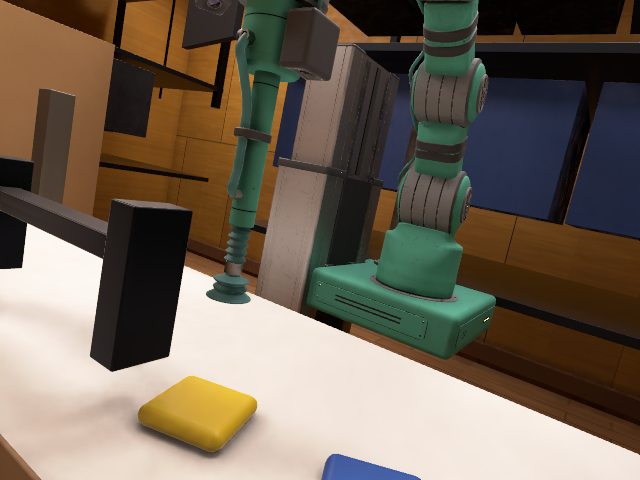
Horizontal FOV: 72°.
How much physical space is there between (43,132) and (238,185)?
0.792 m

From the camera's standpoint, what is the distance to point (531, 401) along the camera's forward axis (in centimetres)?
239.2

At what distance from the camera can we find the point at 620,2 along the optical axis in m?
1.351

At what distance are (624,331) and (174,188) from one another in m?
4.149

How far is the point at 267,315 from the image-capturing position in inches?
24.23

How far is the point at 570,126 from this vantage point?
1123mm

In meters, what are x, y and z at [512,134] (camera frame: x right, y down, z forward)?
(0.528, -0.289, 1.199)

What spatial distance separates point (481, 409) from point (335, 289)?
404 mm

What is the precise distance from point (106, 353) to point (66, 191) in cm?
192.1

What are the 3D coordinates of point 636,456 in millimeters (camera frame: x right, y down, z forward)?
(307, 210, 424)

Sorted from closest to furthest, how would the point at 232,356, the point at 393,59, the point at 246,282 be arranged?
the point at 246,282
the point at 232,356
the point at 393,59

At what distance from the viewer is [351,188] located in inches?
35.99

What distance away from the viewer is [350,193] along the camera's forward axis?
0.916 metres

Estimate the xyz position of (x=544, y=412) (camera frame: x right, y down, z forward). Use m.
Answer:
(1.173, 0.901, 2.284)

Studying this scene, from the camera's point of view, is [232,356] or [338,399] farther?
[232,356]

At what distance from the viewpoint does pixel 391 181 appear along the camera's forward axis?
139.4 cm

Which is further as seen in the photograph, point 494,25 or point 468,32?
point 494,25

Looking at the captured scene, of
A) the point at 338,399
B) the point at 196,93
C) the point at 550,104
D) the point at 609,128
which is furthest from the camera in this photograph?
the point at 196,93

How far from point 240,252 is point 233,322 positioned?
0.892ft

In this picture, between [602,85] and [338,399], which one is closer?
[338,399]

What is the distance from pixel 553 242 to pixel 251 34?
8.921 ft

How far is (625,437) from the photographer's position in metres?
2.185

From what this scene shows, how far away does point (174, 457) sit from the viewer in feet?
0.957
